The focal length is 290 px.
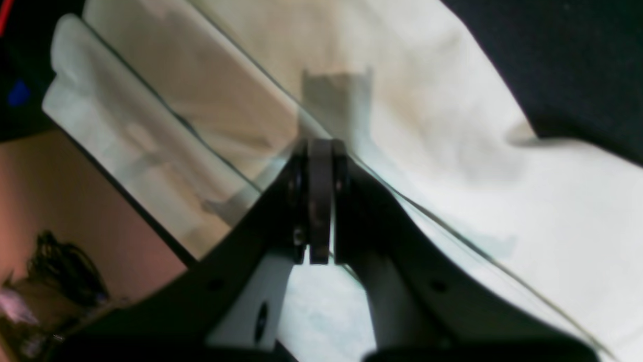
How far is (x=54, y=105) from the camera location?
0.23m

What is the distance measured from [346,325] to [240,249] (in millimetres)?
144

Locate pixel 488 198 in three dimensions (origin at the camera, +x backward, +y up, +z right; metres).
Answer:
(-0.137, -0.009, 0.081)

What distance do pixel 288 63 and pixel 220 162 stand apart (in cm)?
7.8

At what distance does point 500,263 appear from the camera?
14.2 centimetres

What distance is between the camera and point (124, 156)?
220 mm

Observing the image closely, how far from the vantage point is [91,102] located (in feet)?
0.71

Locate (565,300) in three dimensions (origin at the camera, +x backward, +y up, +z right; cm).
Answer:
(-13.7, -5.9, 11.9)

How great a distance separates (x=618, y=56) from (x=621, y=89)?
13mm

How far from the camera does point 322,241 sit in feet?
0.31

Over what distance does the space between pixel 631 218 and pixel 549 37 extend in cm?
8.5

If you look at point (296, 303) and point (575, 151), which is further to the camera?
point (296, 303)

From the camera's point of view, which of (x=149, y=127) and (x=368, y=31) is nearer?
(x=368, y=31)

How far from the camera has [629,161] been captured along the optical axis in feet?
0.38

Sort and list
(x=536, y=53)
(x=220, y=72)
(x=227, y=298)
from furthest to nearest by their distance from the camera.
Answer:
(x=220, y=72) > (x=536, y=53) > (x=227, y=298)

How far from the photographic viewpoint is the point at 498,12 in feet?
0.39

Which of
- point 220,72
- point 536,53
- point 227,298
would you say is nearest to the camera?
point 227,298

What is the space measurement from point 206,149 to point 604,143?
20.7cm

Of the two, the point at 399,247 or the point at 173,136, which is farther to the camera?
the point at 173,136

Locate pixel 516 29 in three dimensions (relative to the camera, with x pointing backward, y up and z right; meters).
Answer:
(-0.119, 0.063, 0.081)

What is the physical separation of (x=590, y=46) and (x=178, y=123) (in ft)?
0.72

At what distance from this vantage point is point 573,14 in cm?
11.1

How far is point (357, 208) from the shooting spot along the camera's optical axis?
8.5 centimetres
